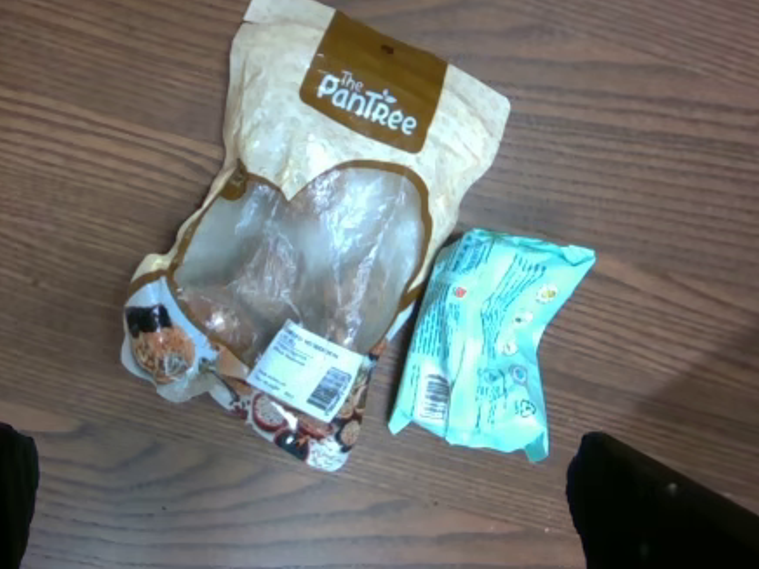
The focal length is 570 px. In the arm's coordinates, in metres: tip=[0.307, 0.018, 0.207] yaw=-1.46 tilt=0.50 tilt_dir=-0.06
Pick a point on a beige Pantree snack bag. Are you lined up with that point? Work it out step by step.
Beige Pantree snack bag: pixel (267, 308)
Where the gripper would land: (260, 339)
Gap right in the image ≈ 0.003 m
Gap up in the image ≈ 0.015 m
Image right, in the arm's axes = (cos(yaw), sin(yaw)) = (cos(-1.46), sin(-1.46)) = (0.111, -0.994)
Image up, in the arm's axes = (-sin(yaw), cos(yaw)) = (0.994, 0.111)
Move = gap right * image right + gap up * image up = 0.003 * (0.111, -0.994) + 0.015 * (0.994, 0.111) = (0.015, -0.001) m
New position = tip + move = (0.307, 0.018) + (0.015, -0.001) = (0.322, 0.017) m
Distance to move = sqrt(0.015^2 + (-0.001)^2) = 0.015 m
Lined up (within 0.02 m)? 0.015 < 0.02, so yes
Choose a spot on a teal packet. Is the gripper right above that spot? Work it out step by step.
Teal packet: pixel (507, 279)
Where the gripper would land: (260, 339)
Gap right in the image ≈ 0.124 m
Gap up in the image ≈ 0.029 m
Image right, in the arm's axes = (cos(yaw), sin(yaw)) = (cos(-1.46), sin(-1.46)) = (0.111, -0.994)
Image up, in the arm's axes = (-sin(yaw), cos(yaw)) = (0.994, 0.111)
Move = gap right * image right + gap up * image up = 0.124 * (0.111, -0.994) + 0.029 * (0.994, 0.111) = (0.043, -0.120) m
New position = tip + move = (0.307, 0.018) + (0.043, -0.120) = (0.350, -0.102) m
Distance to move = sqrt(0.043^2 + (-0.120)^2) = 0.127 m
Lined up (within 0.02 m)? 0.127 >= 0.02, so no
